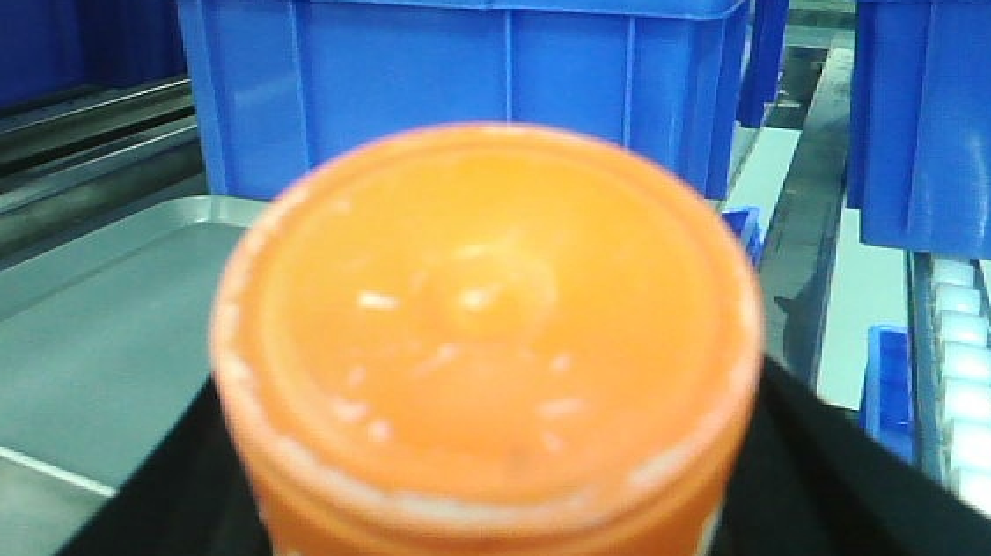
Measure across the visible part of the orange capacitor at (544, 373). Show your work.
Real span ≈ 4.7 cm
Edge pixels: (213, 373), (759, 373)
Apparent span = 759 - 213 = 546 px
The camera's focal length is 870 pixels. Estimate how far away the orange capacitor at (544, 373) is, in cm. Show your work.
Distance = focal length * real span / apparent span = 870 * 4.7 / 546 = 7.5 cm
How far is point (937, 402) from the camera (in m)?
0.423
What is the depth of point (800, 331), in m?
0.449
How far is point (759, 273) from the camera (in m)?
0.493
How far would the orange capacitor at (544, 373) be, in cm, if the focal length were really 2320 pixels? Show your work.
Distance = focal length * real span / apparent span = 2320 * 4.7 / 546 = 20.0 cm
